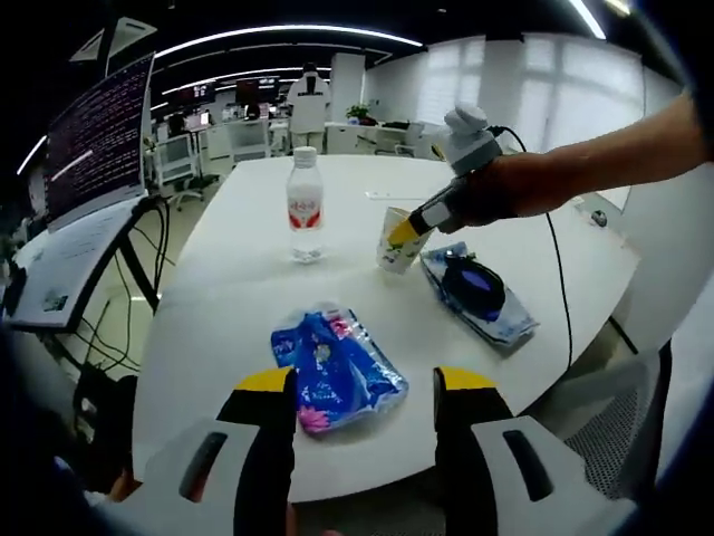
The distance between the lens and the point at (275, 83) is 230.8cm.
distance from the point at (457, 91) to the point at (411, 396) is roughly 409.7cm
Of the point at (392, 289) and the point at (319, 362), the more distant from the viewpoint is the point at (392, 289).
